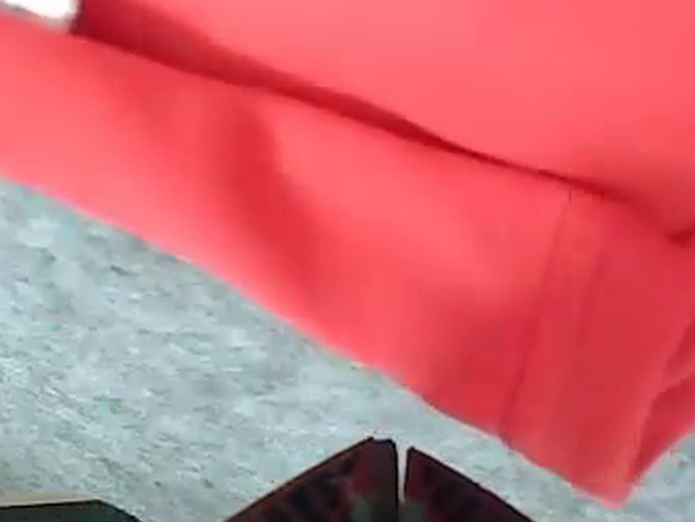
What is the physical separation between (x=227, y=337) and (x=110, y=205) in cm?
3.7

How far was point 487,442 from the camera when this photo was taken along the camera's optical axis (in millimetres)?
156

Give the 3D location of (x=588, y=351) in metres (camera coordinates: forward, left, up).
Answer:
(0.121, -0.032, -0.012)

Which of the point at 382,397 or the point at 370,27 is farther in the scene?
the point at 382,397

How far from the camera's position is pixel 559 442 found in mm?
129

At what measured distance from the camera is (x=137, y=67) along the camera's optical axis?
0.386 ft

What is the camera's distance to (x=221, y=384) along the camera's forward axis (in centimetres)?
17.1

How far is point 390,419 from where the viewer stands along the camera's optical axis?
16.1 cm

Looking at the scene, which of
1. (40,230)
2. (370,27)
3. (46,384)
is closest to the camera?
(370,27)

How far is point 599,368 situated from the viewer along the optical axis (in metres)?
0.12

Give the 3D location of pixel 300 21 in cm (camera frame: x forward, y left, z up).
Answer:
(10.8, 0.5, 2.7)

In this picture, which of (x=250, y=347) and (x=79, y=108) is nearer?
(x=79, y=108)

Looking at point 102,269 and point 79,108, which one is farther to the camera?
point 102,269

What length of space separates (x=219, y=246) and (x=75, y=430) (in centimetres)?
9.2

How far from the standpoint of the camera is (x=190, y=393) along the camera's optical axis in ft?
0.58

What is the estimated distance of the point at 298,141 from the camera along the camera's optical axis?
119mm

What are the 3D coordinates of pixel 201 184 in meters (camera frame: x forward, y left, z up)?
(0.123, 0.019, 0.010)

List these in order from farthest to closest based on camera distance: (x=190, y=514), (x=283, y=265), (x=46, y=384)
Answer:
1. (x=190, y=514)
2. (x=46, y=384)
3. (x=283, y=265)

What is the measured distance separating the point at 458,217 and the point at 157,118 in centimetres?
3.9

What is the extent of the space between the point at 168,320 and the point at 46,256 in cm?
2.2

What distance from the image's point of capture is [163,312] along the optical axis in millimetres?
160

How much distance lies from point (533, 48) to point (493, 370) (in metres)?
0.05
